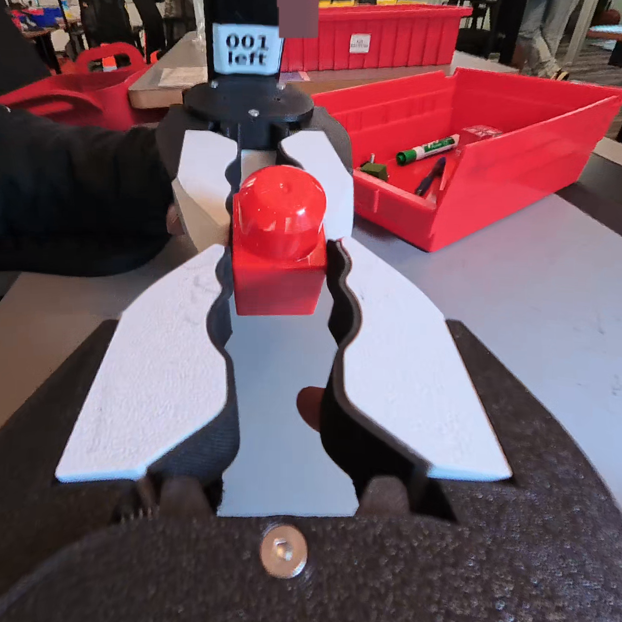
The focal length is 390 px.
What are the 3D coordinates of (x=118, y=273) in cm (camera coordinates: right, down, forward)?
(-17.1, -3.5, 33.4)

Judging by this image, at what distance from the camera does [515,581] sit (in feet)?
0.171

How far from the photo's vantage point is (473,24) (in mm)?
3542

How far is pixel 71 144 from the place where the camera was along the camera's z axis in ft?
0.985

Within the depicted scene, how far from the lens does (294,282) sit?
0.436 ft

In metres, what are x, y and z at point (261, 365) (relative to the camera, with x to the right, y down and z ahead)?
(-0.035, 0.033, 0.263)

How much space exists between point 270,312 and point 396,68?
851 mm

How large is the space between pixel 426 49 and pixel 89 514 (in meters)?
0.975

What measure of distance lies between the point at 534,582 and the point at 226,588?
0.037m

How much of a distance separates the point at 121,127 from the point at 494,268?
2.288ft

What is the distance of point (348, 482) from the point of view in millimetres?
208

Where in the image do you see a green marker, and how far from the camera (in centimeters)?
[427, 150], 52.5 centimeters

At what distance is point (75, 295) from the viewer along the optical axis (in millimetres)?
313

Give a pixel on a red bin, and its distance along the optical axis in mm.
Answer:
[501,200], 381 mm

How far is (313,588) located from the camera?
0.164 ft

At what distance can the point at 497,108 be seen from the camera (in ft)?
1.695
